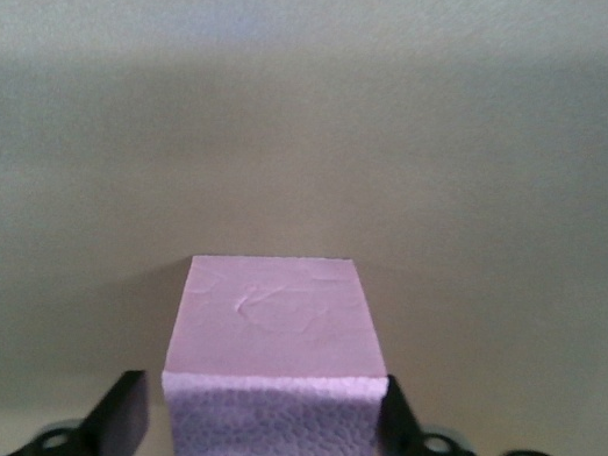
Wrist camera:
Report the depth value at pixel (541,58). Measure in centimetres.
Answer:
about 14.5 centimetres
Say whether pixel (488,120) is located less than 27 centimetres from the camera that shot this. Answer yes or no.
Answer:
yes
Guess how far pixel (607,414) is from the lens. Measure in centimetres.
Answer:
about 21.1 centimetres
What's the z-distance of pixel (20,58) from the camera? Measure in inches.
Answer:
about 5.3 inches
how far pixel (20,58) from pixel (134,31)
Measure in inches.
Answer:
about 1.5 inches
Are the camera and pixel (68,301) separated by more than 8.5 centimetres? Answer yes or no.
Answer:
yes
